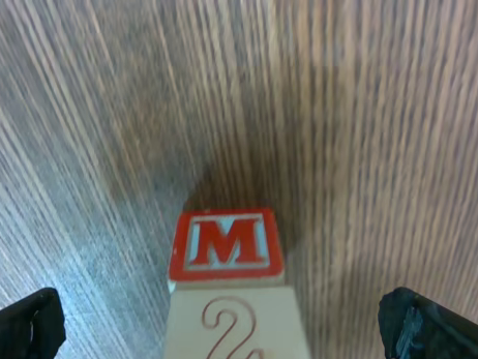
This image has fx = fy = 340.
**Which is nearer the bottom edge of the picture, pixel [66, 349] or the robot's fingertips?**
Pixel [66, 349]

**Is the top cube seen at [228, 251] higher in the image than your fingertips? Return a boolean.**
True

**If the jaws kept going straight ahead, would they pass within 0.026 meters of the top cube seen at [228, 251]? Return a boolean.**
True

